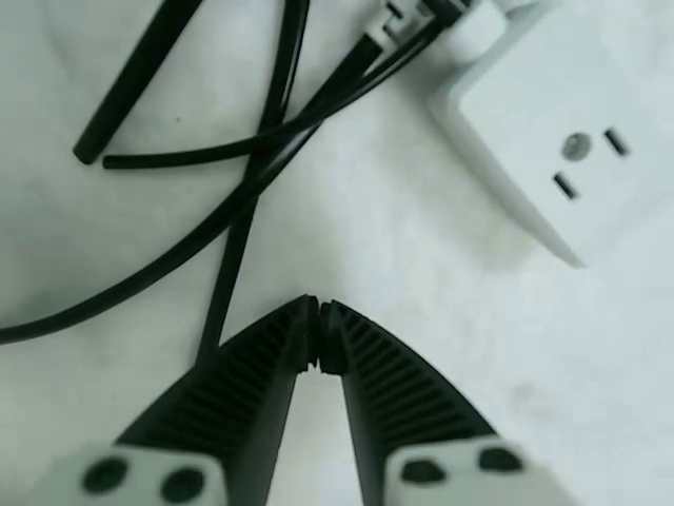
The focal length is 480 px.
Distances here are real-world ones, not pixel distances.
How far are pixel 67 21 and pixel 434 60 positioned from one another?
8.7cm

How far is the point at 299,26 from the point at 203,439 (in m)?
0.087

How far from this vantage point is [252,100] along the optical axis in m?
0.118

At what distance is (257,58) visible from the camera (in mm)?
115

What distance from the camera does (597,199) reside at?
10.2cm

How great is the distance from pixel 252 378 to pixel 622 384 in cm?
11.4

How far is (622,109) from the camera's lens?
3.78 inches

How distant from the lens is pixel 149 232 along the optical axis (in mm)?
129

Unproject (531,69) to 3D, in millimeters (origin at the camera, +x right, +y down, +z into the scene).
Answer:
(39, -34, 93)

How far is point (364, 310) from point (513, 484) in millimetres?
72

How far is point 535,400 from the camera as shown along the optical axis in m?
0.145

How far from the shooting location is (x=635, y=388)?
0.144 meters

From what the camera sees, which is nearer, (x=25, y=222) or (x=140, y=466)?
(x=140, y=466)

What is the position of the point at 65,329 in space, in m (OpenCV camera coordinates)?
(-0.076, 0.024, 0.138)

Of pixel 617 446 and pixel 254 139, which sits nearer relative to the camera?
pixel 254 139

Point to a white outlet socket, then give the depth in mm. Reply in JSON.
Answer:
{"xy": [557, 159], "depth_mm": 99}

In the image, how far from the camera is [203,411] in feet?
0.282

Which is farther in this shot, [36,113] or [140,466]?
[36,113]
